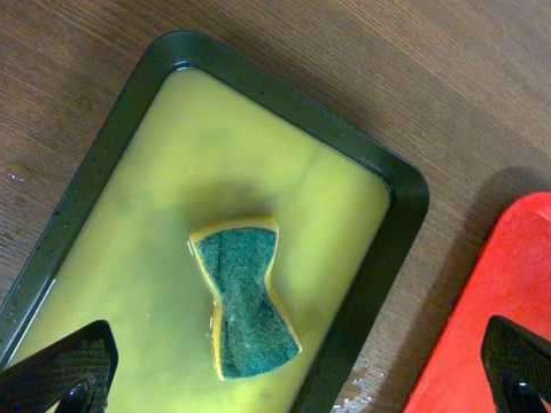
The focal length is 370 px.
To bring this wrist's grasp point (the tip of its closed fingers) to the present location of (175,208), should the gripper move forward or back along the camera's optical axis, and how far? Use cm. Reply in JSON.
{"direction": "forward", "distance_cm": 14.5}

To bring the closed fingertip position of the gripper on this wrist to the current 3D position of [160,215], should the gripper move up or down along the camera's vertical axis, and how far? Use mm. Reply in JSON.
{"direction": "up", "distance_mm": 29}

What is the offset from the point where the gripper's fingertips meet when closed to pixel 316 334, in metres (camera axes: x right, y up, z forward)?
(0.023, -0.057, 0.168)

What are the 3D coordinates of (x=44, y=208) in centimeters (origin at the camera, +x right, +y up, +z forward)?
(-13.6, -0.1, 22.9)

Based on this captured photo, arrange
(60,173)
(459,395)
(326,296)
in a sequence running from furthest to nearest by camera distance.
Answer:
1. (459,395)
2. (326,296)
3. (60,173)

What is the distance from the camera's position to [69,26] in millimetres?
228

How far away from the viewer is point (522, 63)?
292mm

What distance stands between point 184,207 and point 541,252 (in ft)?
0.961

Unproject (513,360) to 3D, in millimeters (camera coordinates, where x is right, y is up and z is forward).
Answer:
(53, -35, 79)

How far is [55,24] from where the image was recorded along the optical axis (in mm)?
227

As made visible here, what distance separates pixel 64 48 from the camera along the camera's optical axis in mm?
228

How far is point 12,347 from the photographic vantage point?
224mm

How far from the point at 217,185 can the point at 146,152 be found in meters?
0.047

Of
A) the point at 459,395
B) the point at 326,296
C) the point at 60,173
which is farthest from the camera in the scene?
the point at 459,395

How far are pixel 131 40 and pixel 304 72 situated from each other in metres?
0.111

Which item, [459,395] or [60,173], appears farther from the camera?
[459,395]

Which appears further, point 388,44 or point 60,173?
point 388,44

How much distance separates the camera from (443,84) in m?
0.278

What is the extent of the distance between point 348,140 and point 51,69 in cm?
18.4

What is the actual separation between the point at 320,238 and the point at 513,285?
17.6 centimetres

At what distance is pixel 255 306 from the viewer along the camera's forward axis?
228 mm

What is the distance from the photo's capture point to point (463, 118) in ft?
0.926

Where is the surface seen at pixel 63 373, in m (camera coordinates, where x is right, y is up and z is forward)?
(-0.043, -0.034, 0.078)

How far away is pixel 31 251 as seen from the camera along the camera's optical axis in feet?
0.748

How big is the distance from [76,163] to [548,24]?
0.377 meters

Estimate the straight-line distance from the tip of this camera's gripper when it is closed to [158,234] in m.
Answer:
0.165

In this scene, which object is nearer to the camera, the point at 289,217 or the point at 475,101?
the point at 289,217
